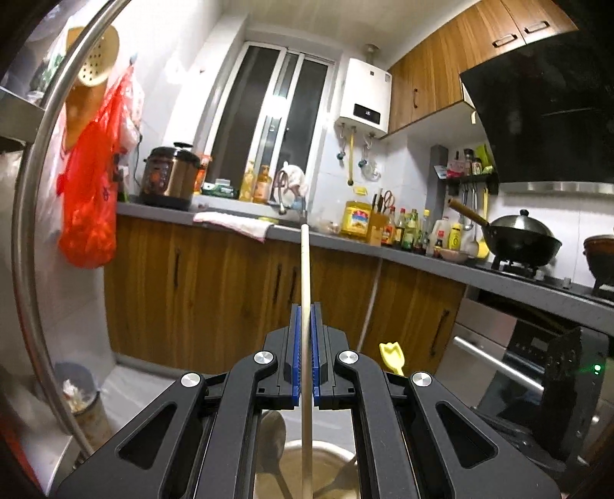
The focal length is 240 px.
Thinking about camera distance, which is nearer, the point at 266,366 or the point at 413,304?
the point at 266,366

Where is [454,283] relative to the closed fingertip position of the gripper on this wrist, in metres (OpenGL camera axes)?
(0.429, -0.052, -0.461)

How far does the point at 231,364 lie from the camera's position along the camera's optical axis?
36.44 inches

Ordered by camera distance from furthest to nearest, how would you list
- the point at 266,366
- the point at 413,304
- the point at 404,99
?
the point at 404,99
the point at 413,304
the point at 266,366

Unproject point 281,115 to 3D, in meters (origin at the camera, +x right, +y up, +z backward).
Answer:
(-0.189, 1.000, -1.498)

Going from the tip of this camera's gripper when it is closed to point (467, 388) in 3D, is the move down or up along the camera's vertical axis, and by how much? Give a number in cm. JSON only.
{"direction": "down", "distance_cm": 32.4}

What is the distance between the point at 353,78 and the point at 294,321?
66.64 inches

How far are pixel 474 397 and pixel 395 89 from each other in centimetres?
176.7

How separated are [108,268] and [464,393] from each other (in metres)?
1.324

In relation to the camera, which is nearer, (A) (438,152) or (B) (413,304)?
(B) (413,304)

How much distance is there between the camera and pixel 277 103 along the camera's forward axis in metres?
1.472

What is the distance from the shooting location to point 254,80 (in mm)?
1395

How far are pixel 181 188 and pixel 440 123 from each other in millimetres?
1363

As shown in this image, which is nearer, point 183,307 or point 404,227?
point 183,307

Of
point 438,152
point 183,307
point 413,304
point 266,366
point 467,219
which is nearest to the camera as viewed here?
point 266,366

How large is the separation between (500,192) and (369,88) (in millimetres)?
1068

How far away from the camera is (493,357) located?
0.405 m

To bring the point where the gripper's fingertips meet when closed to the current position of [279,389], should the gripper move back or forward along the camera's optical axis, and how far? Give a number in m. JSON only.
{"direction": "back", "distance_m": 0.063}

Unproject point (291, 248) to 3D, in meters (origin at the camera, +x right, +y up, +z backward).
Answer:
(-0.061, 0.019, -0.912)

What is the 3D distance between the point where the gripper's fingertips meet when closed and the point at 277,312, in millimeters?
840

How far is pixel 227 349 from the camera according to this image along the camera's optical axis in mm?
910

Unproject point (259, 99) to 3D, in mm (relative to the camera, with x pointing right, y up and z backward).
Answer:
(-349, 1126, -1433)

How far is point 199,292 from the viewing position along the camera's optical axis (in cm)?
84.9

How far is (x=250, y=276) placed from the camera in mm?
889

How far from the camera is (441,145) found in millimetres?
1258

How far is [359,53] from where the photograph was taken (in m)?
1.341

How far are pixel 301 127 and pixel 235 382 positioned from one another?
1781 millimetres
